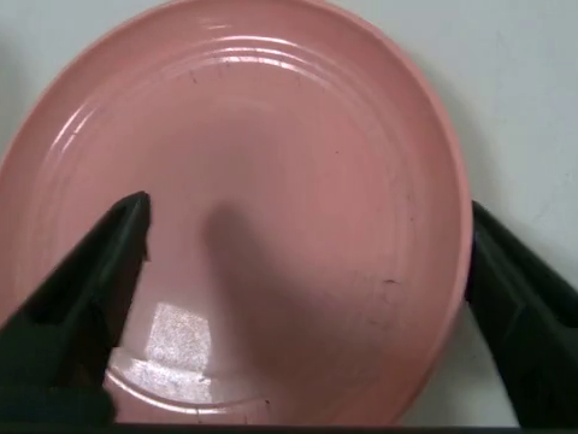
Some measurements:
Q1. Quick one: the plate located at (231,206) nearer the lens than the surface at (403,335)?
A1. No.

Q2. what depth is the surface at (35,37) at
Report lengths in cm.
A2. Approx. 19.9 centimetres.

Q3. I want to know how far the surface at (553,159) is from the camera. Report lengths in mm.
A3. Approx. 133 millimetres.

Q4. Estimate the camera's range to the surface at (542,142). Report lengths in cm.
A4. Approx. 13.5 centimetres.

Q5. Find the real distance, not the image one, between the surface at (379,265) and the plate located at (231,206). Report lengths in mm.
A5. Approx. 59 millimetres.

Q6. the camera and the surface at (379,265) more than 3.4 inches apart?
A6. Yes.

